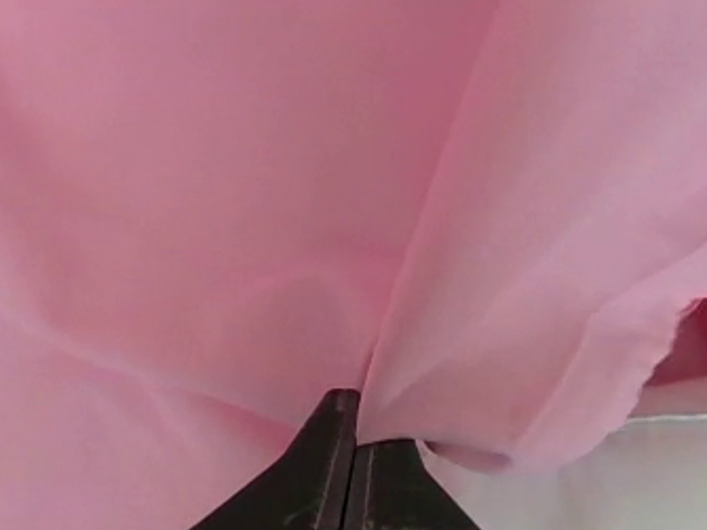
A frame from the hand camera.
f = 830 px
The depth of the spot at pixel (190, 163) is 0.240 m.
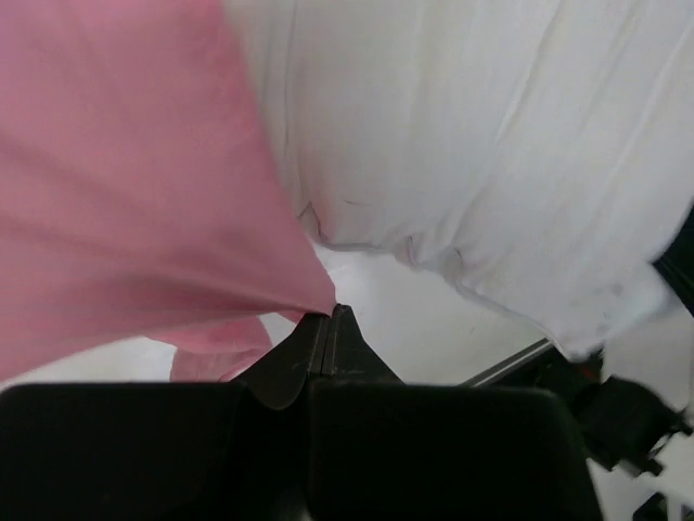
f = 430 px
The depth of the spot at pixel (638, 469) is 0.384 m.
